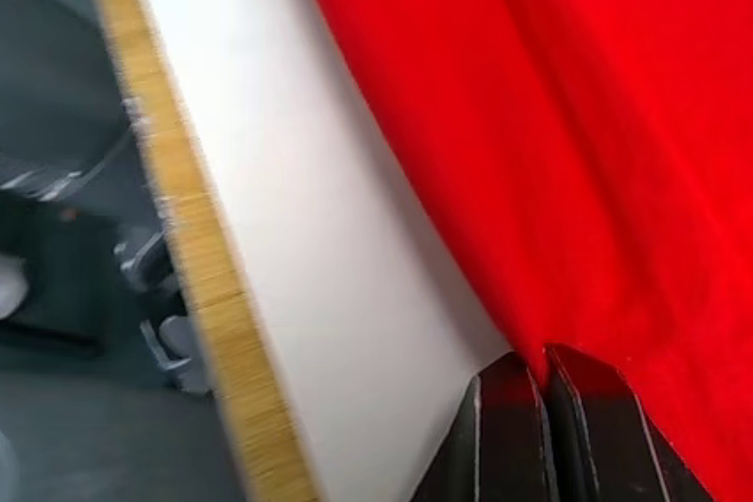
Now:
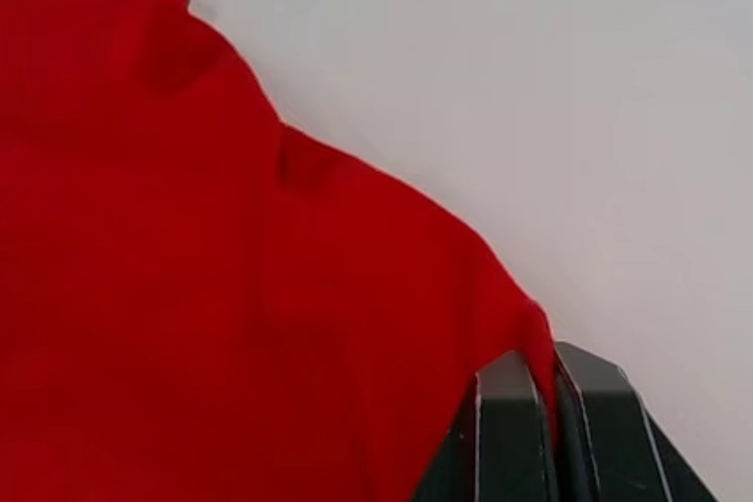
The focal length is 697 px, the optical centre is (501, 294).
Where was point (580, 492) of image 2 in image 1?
on the gripper
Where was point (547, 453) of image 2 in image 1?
on the gripper
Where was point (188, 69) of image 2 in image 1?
out of view
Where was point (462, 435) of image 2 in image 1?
on the gripper
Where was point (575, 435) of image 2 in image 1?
on the gripper
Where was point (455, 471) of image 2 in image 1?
on the gripper
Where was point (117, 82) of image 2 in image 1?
out of view
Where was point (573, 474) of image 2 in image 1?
on the gripper
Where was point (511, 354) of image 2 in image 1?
on the gripper
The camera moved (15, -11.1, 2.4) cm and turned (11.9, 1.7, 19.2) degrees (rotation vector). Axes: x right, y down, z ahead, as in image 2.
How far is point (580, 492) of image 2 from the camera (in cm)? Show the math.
Same point in image 1: it moves with the camera, so can't triangulate
Depth ≈ 6.5 cm
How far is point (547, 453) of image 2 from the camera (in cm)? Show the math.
Same point in image 1: it moves with the camera, so can't triangulate
Depth ≈ 6.8 cm
